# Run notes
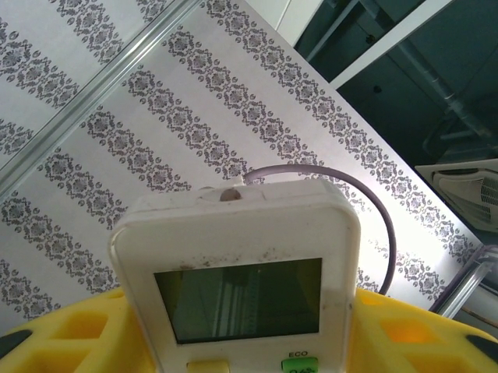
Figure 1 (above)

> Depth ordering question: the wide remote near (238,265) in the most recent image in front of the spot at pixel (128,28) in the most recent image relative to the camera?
yes
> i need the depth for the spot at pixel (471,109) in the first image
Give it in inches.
71.4
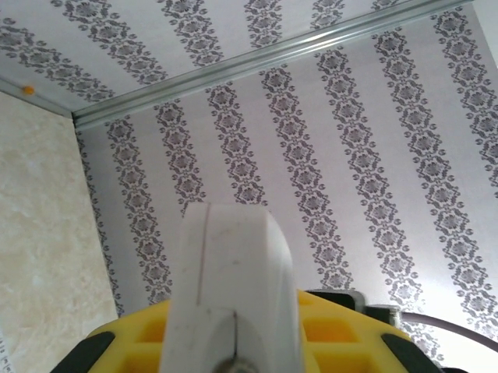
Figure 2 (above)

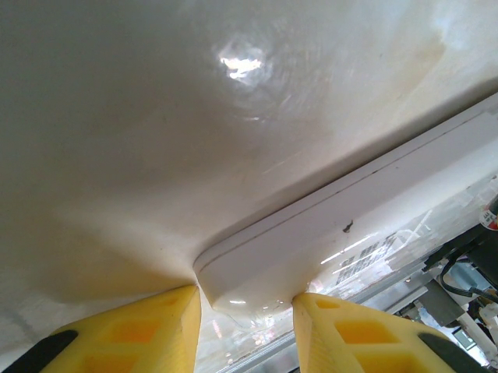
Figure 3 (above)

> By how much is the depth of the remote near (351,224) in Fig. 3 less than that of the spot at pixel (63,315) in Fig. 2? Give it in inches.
16.8
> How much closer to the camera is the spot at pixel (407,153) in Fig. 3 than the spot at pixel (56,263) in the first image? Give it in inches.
23.6
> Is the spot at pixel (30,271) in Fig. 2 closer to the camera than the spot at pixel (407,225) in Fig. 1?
yes
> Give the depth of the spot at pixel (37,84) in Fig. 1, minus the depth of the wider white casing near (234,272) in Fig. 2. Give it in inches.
19.3
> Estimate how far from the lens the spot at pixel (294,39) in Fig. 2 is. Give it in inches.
27.4
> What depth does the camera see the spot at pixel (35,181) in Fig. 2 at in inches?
20.8
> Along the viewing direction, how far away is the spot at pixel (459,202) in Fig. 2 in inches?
26.0
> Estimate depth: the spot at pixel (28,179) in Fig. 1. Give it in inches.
26.5
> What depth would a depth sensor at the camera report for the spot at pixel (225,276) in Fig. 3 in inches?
2.9
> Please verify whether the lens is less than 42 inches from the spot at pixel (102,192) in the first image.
yes
